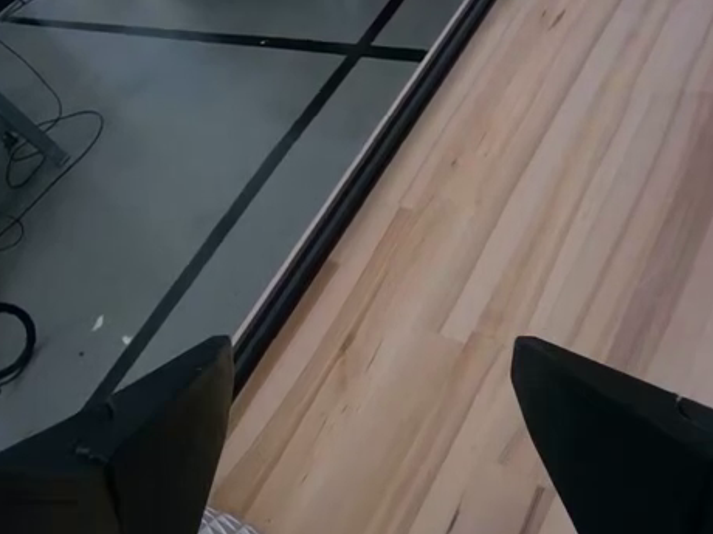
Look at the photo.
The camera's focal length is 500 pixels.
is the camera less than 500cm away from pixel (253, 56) yes
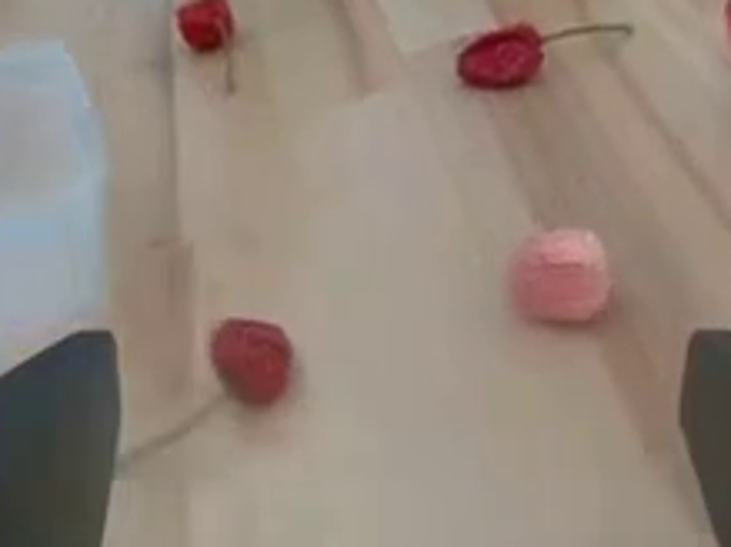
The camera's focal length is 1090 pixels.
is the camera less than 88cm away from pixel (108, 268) yes
